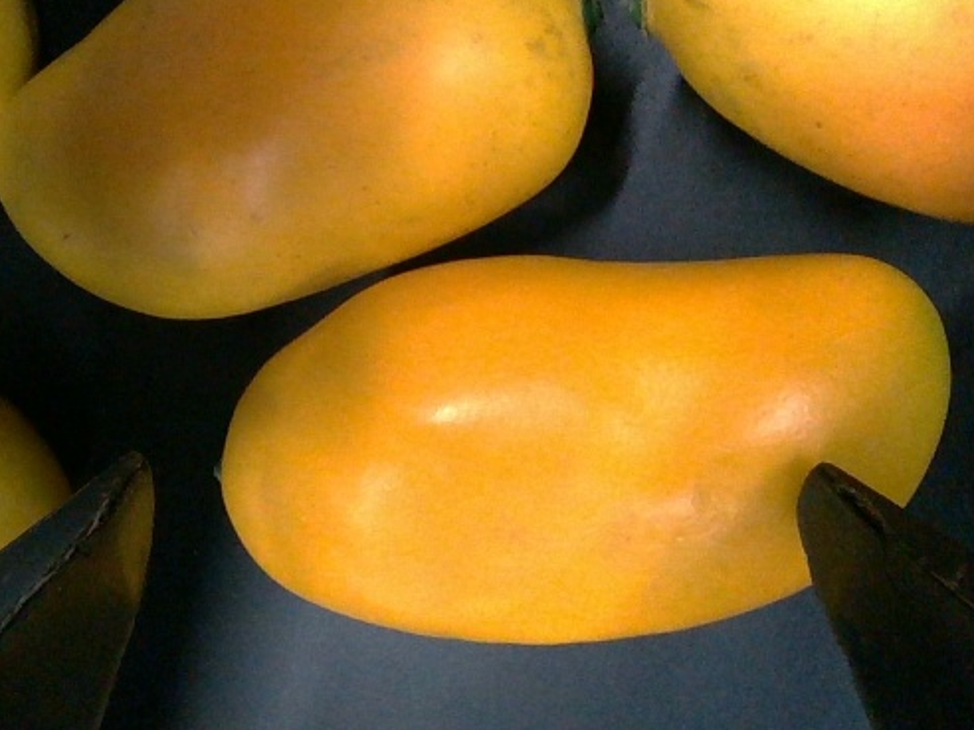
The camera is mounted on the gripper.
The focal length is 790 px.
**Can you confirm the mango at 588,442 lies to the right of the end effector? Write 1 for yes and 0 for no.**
1

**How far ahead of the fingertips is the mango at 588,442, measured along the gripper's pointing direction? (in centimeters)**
0.7 cm

